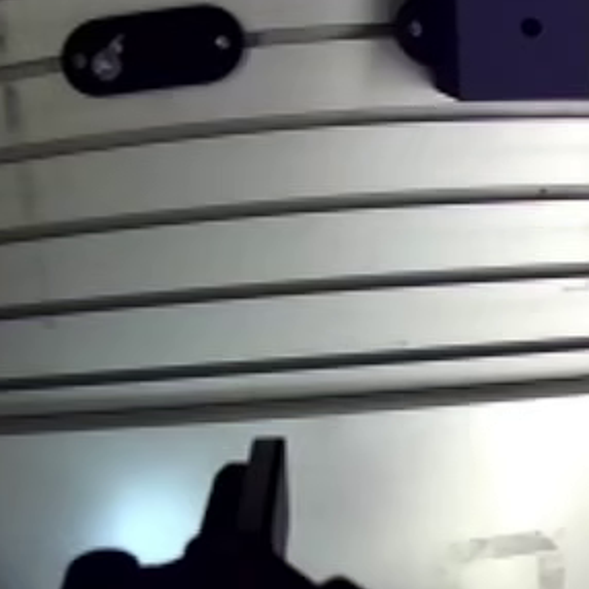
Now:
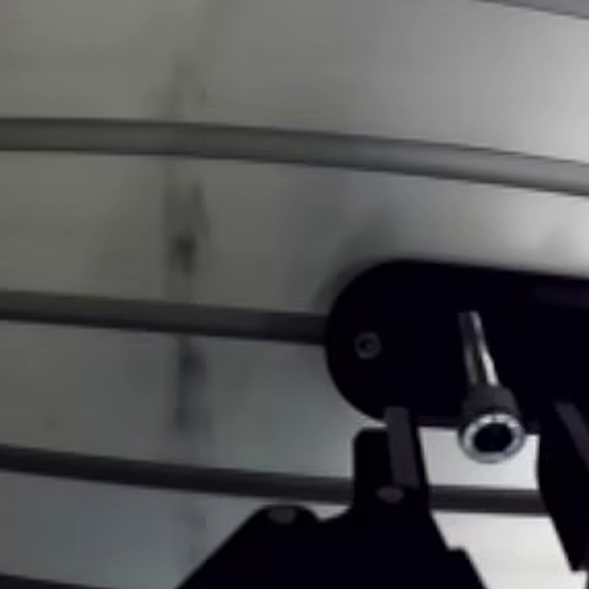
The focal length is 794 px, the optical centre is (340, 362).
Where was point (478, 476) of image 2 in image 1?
[159, 121]
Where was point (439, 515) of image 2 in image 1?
[144, 147]
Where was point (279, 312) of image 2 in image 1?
[48, 61]
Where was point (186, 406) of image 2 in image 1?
[12, 115]
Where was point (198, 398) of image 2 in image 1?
[17, 110]
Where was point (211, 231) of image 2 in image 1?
[10, 30]
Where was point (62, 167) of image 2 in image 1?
out of view
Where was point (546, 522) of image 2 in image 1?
[204, 142]
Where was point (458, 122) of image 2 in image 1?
out of view
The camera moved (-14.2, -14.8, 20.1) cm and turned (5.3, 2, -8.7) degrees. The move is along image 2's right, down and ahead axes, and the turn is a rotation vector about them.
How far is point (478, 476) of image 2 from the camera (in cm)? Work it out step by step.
Same point in image 1: (159, 121)
Lens distortion: too large to triangulate
Depth by eye ≈ 23.8 cm
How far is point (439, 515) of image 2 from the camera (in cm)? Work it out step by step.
Same point in image 1: (144, 147)
Lens distortion: too large to triangulate
Depth by eye ≈ 24.2 cm
